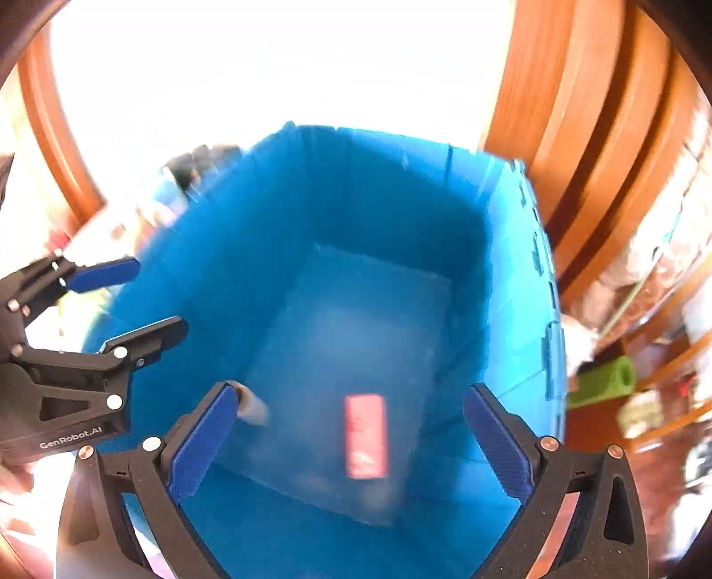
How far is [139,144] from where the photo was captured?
2.266ft

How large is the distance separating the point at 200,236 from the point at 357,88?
1.861 feet

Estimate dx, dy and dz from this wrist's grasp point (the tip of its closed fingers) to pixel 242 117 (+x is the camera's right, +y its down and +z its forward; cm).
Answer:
(-32.2, -59.7, 51.5)

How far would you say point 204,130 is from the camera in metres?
0.676

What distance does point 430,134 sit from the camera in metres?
0.632

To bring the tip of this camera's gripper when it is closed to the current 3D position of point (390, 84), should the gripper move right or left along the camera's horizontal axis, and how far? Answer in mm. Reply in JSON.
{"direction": "right", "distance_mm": 104}

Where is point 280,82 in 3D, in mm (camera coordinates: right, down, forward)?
(-187, -602, 551)

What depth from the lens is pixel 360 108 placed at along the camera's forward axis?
1.976 ft

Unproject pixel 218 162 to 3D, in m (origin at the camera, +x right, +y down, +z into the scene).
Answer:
(-0.390, -0.422, 0.677)

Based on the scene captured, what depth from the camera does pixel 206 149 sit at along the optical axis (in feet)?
2.346

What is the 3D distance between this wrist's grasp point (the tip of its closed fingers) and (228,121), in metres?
0.879

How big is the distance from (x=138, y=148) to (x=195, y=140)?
30.6 centimetres

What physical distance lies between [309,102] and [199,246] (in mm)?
555

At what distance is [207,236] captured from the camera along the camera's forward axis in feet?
1.107

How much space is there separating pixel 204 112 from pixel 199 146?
134 mm

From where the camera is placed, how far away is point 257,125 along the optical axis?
668 mm

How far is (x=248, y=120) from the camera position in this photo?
653mm

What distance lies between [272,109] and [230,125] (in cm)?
15.7

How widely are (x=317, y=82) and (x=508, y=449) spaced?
0.805m

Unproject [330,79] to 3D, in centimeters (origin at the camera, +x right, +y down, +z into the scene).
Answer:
(-4.9, -58.4, 53.9)

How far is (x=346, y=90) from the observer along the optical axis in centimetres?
56.3
